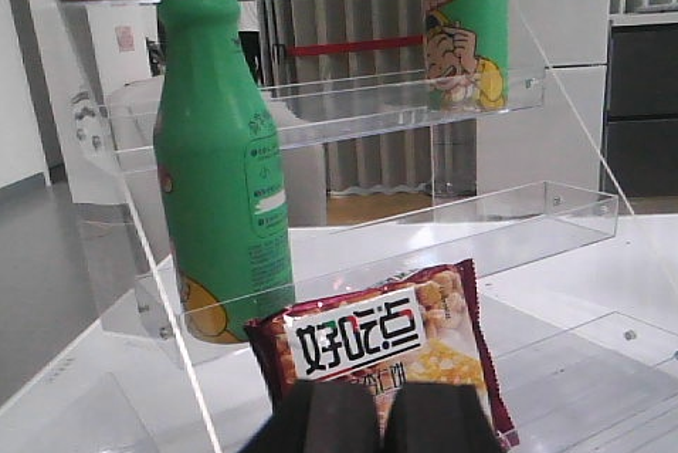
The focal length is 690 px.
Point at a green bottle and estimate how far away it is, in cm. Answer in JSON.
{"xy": [216, 131], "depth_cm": 35.1}
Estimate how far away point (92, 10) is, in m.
0.46
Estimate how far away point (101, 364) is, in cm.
60.4
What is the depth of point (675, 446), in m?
0.44
